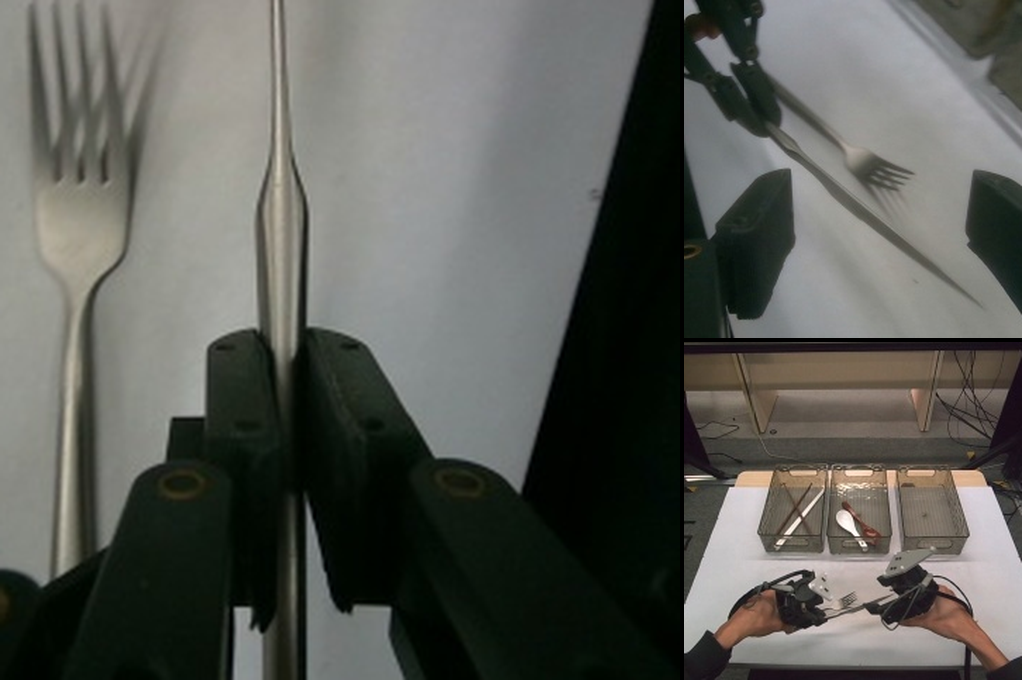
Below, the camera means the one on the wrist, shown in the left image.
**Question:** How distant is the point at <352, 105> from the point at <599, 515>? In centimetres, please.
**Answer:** 14.2 cm.

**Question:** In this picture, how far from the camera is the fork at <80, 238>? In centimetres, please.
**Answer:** 15.2 cm.

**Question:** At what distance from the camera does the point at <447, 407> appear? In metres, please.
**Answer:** 0.169 m.

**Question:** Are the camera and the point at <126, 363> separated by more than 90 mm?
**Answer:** Yes.

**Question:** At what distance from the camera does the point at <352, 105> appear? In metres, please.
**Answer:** 0.170 m.

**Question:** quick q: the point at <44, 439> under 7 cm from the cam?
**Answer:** No.

